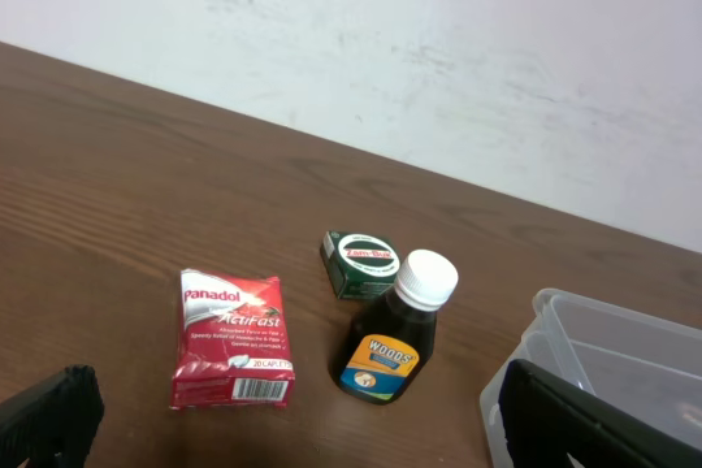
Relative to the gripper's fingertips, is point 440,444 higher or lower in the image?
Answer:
lower
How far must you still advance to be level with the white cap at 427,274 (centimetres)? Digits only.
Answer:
12.1
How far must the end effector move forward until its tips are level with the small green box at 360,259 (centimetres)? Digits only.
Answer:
24.3
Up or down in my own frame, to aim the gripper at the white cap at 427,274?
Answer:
down
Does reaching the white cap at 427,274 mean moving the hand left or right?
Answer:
right
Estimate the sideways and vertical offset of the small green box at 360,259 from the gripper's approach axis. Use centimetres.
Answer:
6.0 right, 10.4 down
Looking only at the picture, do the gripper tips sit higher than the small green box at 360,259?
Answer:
no
